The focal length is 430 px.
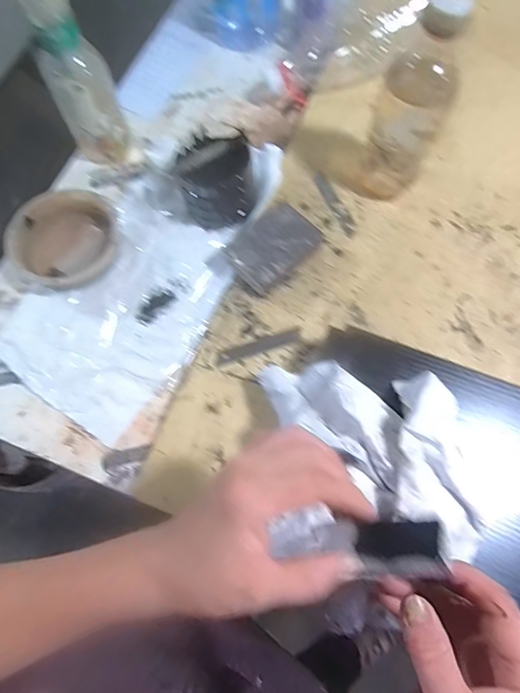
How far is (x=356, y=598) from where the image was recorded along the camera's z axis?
1.083 feet

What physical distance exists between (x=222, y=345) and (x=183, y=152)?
0.758 feet

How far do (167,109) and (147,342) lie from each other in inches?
13.99

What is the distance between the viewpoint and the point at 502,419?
40.0 cm

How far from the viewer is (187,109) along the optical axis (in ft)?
2.065

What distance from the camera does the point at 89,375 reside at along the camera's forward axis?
0.491 meters

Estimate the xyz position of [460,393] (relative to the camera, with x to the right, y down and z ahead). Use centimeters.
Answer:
(19.1, 4.5, 41.5)

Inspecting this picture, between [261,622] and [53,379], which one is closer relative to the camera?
[53,379]

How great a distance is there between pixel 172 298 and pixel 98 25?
137.0 cm

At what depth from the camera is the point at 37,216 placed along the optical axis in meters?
0.539

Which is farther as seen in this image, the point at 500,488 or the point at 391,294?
the point at 391,294

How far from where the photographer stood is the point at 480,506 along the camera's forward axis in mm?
379

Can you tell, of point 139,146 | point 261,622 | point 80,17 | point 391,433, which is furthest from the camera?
point 80,17

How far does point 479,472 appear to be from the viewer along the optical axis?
1.289 ft

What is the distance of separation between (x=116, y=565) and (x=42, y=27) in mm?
513

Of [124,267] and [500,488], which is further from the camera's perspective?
[124,267]

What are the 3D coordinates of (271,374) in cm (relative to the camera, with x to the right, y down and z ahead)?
(1.1, 2.8, 42.9)

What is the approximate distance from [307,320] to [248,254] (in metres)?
0.100

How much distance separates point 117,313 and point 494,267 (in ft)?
1.471

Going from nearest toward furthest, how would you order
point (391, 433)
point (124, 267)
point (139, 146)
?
point (391, 433) → point (124, 267) → point (139, 146)

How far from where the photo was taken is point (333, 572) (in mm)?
232

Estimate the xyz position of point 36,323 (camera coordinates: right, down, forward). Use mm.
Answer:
(-261, -27, 508)

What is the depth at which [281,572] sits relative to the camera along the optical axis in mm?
231
